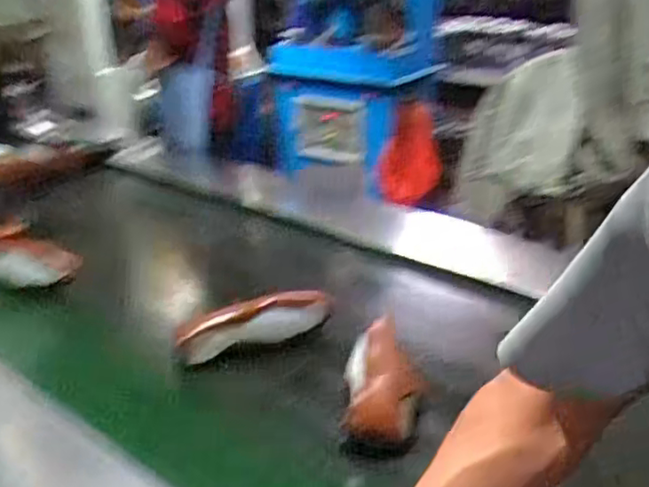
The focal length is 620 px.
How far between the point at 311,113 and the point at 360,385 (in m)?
2.062

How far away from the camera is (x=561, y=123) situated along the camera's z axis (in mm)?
1791

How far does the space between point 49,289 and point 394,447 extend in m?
0.808

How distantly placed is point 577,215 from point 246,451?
1.032 m

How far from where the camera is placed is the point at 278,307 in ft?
3.616

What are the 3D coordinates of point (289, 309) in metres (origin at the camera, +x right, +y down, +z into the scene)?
(-0.062, 0.119, 1.107)

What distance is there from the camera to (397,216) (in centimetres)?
164.2

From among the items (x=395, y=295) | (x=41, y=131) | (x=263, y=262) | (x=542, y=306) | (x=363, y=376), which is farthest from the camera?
(x=41, y=131)

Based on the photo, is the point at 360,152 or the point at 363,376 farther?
the point at 360,152

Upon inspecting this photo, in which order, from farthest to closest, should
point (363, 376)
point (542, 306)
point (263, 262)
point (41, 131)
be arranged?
point (41, 131) > point (263, 262) > point (363, 376) > point (542, 306)

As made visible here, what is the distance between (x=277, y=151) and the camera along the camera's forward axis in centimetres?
292.3

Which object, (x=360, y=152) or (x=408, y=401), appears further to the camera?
(x=360, y=152)

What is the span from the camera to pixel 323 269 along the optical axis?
4.837 feet

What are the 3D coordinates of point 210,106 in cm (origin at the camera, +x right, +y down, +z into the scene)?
(-40.7, -49.2, 222.3)

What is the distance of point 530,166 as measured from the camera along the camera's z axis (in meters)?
1.718

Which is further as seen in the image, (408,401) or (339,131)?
(339,131)

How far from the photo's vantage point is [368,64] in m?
2.717

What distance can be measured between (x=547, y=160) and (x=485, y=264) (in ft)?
1.119

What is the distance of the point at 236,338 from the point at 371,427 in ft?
1.038

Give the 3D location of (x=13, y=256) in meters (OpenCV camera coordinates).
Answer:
(-0.631, 0.026, 1.267)

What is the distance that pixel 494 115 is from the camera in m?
1.865

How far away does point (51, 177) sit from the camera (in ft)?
5.791

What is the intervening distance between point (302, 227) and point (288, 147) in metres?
1.441
